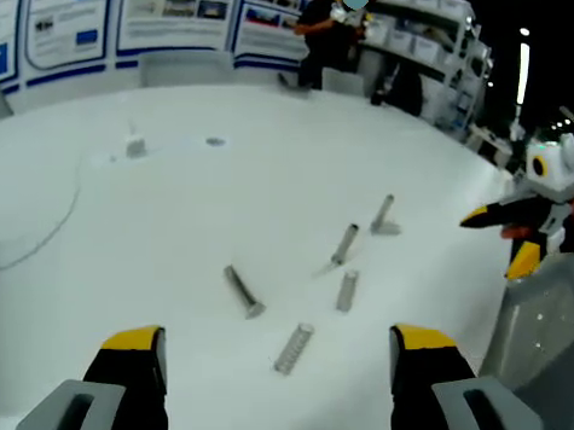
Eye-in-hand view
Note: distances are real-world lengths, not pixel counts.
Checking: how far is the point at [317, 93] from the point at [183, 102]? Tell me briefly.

That's roughly 780mm.

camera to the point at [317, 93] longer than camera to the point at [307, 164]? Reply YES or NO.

YES.

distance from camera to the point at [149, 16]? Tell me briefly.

It's about 1287mm away.

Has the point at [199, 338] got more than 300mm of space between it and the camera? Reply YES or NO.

NO.

